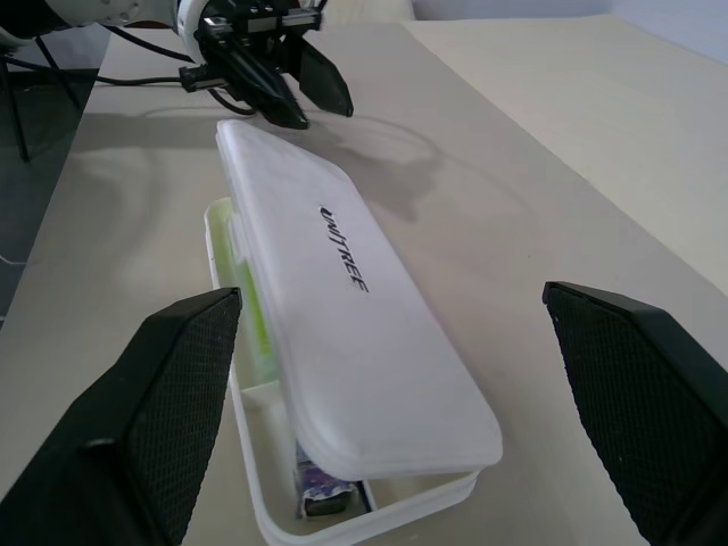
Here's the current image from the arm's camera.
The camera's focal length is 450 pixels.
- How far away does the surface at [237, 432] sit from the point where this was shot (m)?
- about 0.202 metres
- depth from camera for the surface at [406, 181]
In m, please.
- about 0.360 metres
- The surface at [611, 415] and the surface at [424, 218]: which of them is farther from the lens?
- the surface at [424, 218]
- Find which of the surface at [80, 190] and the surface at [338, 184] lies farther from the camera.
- the surface at [80, 190]
